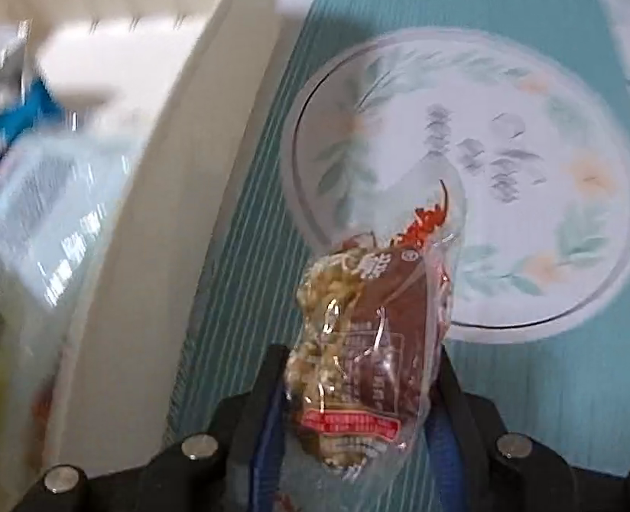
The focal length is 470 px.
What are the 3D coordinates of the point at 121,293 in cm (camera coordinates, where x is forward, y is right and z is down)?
(12.5, -5.5, 1.1)

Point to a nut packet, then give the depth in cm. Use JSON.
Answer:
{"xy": [364, 356], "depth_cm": 8.8}

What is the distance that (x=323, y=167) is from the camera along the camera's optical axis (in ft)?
0.75

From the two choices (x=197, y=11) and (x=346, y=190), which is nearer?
(x=346, y=190)

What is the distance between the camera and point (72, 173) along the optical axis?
159 millimetres

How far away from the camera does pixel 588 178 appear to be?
0.22 metres

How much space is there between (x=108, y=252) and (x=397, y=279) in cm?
7.4

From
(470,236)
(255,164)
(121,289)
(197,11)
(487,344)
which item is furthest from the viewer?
(197,11)

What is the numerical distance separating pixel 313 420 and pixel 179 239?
0.10 meters

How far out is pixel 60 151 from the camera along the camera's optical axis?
16.7 centimetres

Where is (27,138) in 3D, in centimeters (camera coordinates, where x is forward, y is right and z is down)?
(19.8, -14.6, -5.6)

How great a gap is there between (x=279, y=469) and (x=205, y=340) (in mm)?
110

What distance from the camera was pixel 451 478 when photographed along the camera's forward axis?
0.249 ft

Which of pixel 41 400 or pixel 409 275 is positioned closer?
pixel 409 275

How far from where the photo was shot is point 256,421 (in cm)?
8.7

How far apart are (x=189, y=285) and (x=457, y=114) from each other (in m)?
0.17

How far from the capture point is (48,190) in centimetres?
15.8

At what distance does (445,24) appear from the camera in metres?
0.27
